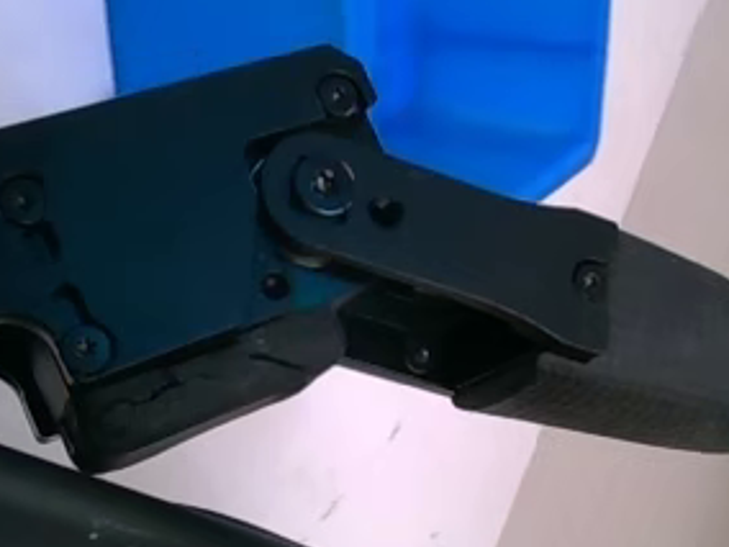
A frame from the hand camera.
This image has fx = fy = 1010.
front-most of the point at (x=632, y=80), the point at (x=257, y=453): point at (x=257, y=453)
the point at (x=50, y=404) camera distance (cm): 8.3
closer: the point at (x=304, y=6) or the point at (x=291, y=484): point at (x=304, y=6)
